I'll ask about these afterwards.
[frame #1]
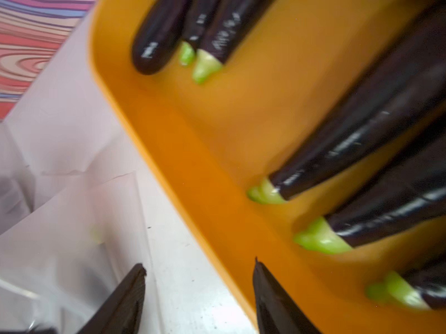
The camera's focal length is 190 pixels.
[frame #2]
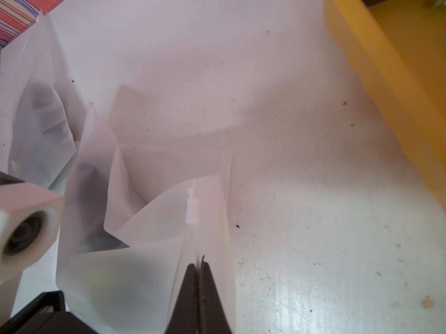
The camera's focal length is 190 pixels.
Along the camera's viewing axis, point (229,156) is 0.19m out.
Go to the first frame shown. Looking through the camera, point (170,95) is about 0.21m away.
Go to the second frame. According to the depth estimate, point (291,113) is 0.17m from the camera.
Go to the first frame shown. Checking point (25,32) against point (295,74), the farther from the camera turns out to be point (25,32).
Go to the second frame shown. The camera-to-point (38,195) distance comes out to 0.08m.
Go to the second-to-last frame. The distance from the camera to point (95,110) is 0.28m.
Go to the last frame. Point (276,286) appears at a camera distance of 0.17m.
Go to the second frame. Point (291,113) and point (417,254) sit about 0.12m from each other.
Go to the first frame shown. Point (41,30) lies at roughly 0.31m from the camera.
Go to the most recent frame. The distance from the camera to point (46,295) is 0.11m.
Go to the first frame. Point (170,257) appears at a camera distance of 0.22m.
